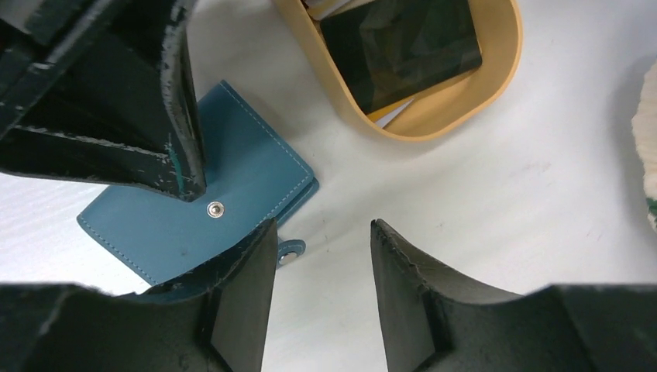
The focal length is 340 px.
Prompt: Distance from the end of the fingers to the tan tray @ (445,105), please. [millimeters] A rough figure will do. Format: JSON
Response: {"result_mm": 111}

Prompt: does the gripper need to shift right to line up with the card holder @ (163,232)
Format: JSON
Response: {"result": false}

Prompt: Guess how far the card holder @ (163,232) is from the lens. [millimeters] A rough figure will do. Format: JSON
Response: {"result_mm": 174}

